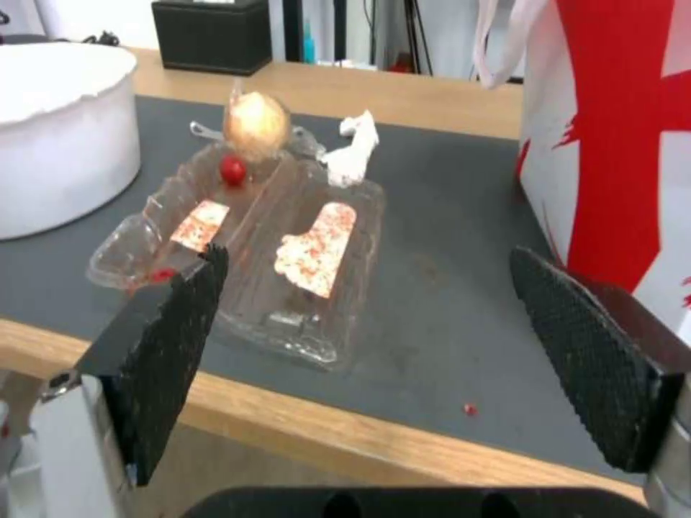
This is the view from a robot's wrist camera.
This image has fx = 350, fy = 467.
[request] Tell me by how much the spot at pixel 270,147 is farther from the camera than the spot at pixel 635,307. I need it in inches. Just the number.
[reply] 13.7
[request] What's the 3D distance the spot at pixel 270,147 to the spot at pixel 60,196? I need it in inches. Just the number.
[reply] 8.4
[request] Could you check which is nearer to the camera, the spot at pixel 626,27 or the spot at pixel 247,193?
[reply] spot at pixel 626,27
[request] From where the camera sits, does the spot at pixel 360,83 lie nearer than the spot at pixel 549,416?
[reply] No.
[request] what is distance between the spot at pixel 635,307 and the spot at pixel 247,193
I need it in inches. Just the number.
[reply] 14.1
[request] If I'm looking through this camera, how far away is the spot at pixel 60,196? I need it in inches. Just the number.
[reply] 13.0
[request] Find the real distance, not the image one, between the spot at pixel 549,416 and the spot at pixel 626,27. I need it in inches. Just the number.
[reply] 6.9
